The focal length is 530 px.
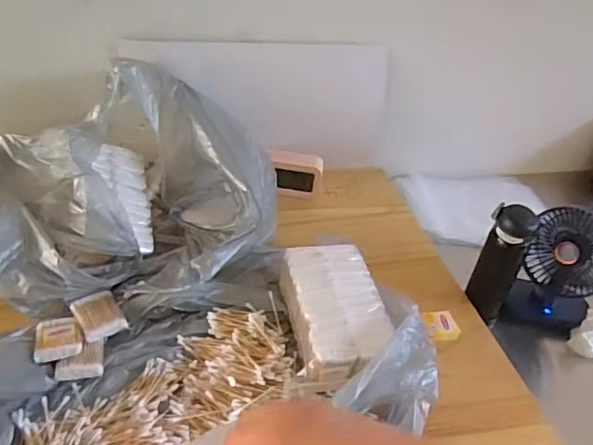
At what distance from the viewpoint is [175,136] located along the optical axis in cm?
88.4

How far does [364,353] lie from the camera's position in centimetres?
67.9

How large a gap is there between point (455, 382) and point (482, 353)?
0.08 meters

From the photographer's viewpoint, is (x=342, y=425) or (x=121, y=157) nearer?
(x=342, y=425)

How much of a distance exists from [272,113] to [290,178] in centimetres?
21.5

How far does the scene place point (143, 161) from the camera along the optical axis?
93.8 centimetres

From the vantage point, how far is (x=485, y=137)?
1.23 metres

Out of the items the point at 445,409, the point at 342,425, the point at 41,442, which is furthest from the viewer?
the point at 445,409

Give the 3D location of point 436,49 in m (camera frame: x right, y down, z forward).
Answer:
(0.302, -0.372, 1.135)

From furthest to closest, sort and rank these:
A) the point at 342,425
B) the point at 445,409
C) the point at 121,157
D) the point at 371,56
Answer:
the point at 371,56, the point at 121,157, the point at 445,409, the point at 342,425

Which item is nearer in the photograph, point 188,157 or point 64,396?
point 64,396

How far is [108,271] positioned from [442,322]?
1.657 feet

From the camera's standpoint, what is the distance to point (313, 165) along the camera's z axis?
1.02 metres

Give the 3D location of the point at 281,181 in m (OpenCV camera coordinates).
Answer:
(-0.028, -0.080, 1.028)

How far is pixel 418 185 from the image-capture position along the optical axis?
118.4 centimetres

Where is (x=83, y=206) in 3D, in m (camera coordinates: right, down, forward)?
(-0.308, -0.023, 0.761)

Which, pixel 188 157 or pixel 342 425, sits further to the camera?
pixel 188 157

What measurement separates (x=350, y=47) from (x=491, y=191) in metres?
0.47

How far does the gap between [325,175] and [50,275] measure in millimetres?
566

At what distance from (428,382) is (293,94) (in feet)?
2.32

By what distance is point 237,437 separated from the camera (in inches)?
13.42

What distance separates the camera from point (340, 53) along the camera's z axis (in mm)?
1099

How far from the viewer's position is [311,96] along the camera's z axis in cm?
114.8
